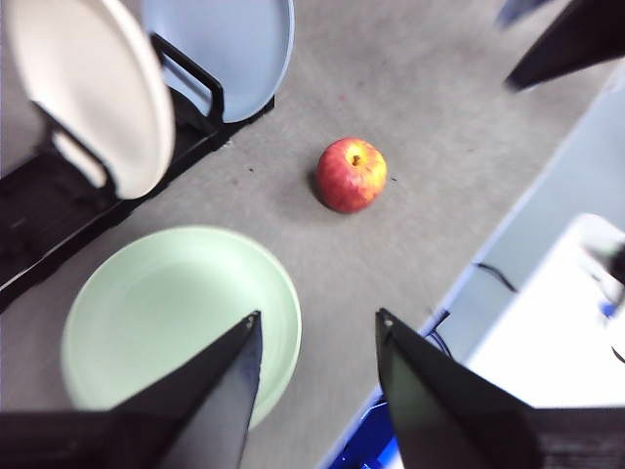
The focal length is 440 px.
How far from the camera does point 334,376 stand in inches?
16.11

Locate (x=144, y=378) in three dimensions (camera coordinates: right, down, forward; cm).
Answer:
(-15.2, 12.4, 38.5)

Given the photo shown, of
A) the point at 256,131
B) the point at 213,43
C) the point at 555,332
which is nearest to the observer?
the point at 555,332

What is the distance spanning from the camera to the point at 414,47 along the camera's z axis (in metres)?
0.624

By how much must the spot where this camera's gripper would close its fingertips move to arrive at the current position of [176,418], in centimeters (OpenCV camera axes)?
(-2.3, 0.3, -6.0)

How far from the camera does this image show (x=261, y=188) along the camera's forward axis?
0.492 m

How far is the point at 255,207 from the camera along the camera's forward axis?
481 mm

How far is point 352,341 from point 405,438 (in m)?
0.328

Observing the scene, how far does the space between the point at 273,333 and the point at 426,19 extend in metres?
0.516

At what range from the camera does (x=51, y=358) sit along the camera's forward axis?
39.0 centimetres

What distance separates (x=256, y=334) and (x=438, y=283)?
0.376 metres

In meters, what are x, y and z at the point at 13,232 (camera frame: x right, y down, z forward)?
(-0.282, -0.003, 0.410)

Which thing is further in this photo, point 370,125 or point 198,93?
point 370,125

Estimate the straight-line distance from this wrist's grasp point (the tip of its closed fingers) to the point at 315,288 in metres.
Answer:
0.315

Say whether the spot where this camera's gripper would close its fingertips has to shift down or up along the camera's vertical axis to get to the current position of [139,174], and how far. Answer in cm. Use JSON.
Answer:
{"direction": "up", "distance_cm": 8.5}

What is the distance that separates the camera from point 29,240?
38.3cm

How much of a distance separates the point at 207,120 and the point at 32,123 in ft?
0.641

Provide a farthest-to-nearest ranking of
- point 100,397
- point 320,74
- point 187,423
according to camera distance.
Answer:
point 320,74 > point 100,397 > point 187,423

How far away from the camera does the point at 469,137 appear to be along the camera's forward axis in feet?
1.841

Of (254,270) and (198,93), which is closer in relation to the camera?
(254,270)

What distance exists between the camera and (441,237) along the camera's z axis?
490 mm

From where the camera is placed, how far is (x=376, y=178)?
446 mm

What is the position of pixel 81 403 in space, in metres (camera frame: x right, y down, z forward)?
(-0.201, 0.142, 0.377)

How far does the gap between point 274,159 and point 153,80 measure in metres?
0.188

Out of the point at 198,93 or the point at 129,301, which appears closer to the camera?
the point at 129,301

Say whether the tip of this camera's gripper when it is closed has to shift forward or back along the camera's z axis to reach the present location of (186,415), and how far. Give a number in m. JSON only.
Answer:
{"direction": "back", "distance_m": 0.056}

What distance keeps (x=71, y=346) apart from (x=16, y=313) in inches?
2.99
